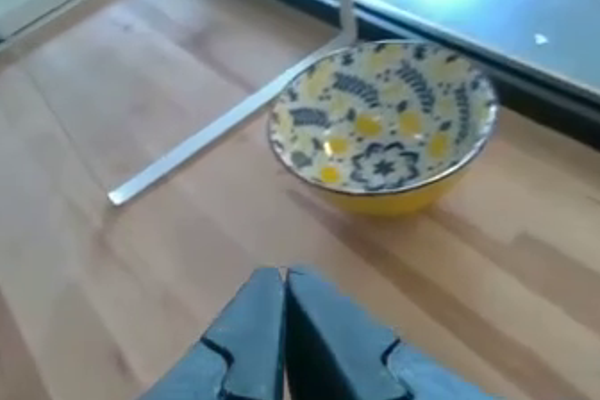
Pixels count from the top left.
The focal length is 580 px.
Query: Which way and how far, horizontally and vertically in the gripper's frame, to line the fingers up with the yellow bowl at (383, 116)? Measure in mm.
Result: 83 to the right; 28 down
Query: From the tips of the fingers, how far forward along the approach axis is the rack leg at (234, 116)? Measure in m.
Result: 0.322
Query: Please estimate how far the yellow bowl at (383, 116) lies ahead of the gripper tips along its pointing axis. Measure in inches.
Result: 10.2
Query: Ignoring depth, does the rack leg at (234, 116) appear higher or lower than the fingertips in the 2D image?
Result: higher
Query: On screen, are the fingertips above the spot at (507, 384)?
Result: yes
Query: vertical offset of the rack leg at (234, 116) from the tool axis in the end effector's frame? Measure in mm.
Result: 43 down
